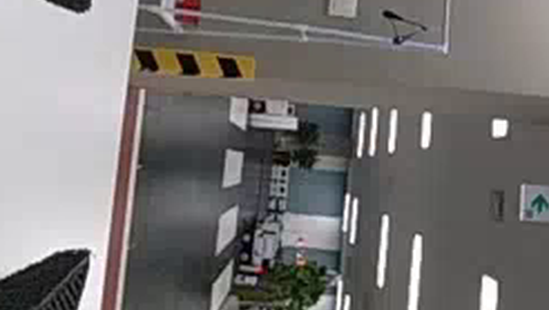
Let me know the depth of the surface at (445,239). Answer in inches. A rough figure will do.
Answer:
209 inches
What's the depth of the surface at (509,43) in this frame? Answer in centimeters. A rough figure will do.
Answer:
206 centimeters
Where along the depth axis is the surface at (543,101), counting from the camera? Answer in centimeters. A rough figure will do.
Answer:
215 centimeters
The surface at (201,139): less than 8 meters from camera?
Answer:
yes
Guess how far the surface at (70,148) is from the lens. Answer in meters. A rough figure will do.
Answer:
0.50 meters
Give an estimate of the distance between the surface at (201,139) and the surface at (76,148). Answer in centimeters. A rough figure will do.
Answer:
457 centimeters
